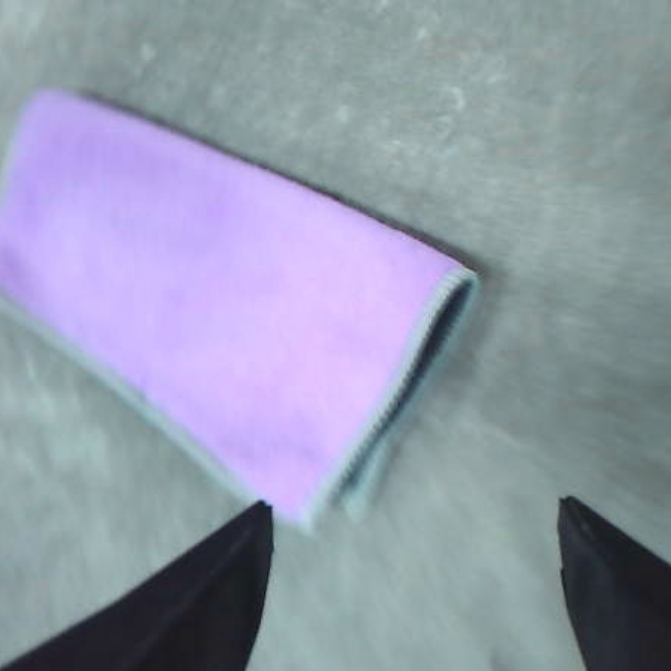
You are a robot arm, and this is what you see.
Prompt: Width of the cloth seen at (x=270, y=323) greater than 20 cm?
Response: No.

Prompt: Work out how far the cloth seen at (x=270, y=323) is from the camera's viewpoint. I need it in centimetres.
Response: 28

